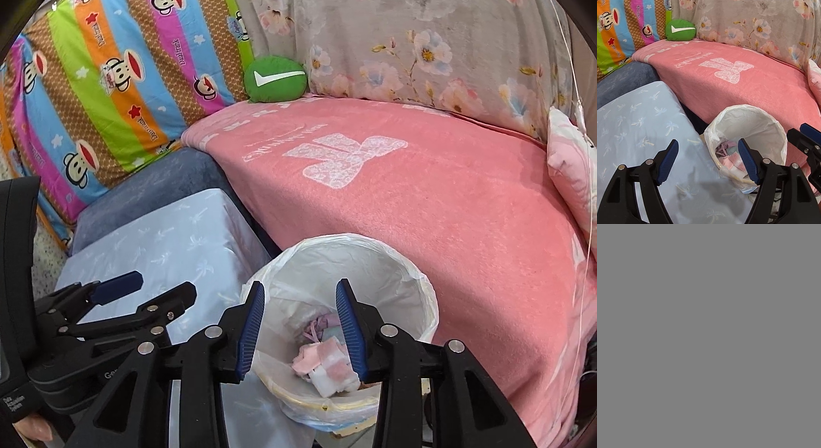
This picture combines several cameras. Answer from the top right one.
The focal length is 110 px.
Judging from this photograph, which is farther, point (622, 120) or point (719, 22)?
point (719, 22)

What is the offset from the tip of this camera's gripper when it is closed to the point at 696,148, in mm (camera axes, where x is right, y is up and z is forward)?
(-31, -57, 124)

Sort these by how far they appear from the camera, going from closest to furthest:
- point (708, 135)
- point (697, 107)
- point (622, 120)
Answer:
point (708, 135)
point (622, 120)
point (697, 107)

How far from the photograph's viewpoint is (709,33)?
876 millimetres

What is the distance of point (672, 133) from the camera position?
280 mm

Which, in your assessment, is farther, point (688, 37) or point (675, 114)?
point (688, 37)

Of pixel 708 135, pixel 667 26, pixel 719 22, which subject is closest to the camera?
pixel 708 135

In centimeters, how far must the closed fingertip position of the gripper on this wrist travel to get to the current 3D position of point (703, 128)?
46.4

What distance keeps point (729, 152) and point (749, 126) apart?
0.129 m

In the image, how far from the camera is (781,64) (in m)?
0.627

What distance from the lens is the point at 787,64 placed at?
0.627m

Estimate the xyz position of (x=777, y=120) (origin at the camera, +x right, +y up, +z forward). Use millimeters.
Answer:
(232, -30, 303)

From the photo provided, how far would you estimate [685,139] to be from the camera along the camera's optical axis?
0.270m

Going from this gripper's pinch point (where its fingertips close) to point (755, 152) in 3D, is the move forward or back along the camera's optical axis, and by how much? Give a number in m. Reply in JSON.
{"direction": "back", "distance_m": 0.043}

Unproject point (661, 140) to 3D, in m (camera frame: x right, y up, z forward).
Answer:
(-0.130, -0.078, 0.262)

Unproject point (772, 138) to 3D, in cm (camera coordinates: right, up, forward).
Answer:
(22.4, -9.4, 31.6)

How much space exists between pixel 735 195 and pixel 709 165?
0.098 m

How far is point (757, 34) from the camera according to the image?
2.088 feet

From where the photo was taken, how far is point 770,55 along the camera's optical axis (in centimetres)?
70.4

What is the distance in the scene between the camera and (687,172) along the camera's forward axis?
21.2 centimetres

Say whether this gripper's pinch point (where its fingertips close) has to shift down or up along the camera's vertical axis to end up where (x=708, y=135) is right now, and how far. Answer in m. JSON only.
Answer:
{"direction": "down", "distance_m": 0.023}

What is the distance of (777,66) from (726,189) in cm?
76.1

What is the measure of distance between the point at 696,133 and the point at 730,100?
17.9cm

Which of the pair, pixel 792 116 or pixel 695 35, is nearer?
pixel 792 116

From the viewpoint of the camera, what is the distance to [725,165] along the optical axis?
348 mm

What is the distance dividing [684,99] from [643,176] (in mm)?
533

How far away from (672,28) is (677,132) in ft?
3.792
